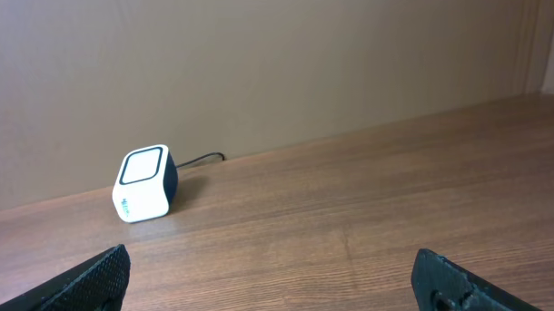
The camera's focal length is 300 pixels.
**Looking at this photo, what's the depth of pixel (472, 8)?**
53cm from the camera.

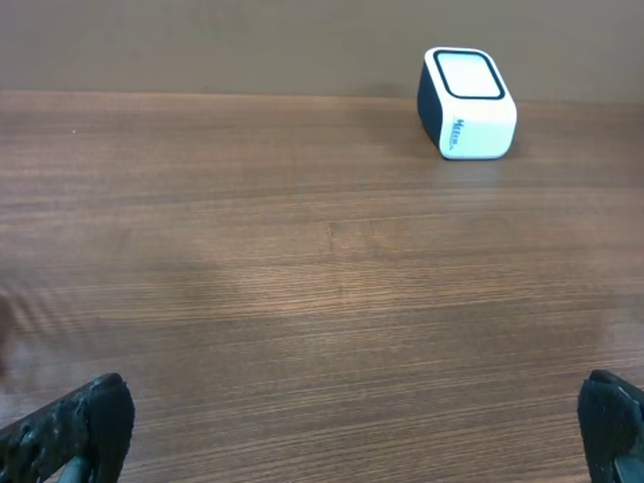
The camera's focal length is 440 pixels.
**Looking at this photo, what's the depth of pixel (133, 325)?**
29cm from the camera.

